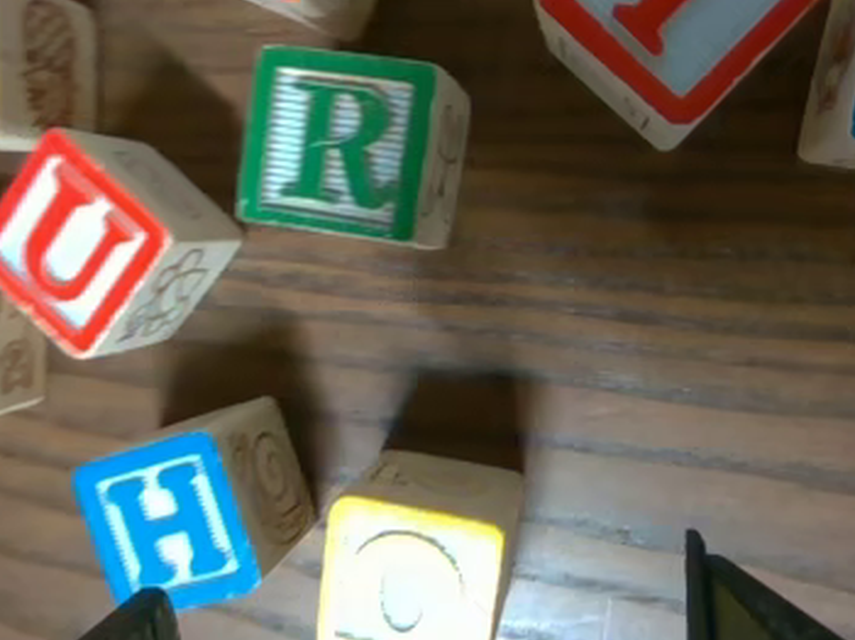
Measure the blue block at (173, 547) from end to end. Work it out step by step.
Physical size ≈ 3.0 cm
Opposite edges: (141, 448), (193, 606)
Size in the image = sqrt((193 - 141)^2 + (606 - 448)^2) = 166 px
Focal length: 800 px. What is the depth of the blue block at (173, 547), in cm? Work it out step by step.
Depth = focal length * physical size / size in the image = 800 * 3.0 / 166 = 14.5 cm
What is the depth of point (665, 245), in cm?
14.3
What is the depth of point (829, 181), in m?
0.136
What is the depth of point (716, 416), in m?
0.145
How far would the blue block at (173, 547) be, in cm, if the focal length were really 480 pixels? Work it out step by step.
Depth = focal length * physical size / size in the image = 480 * 3.0 / 166 = 8.7 cm
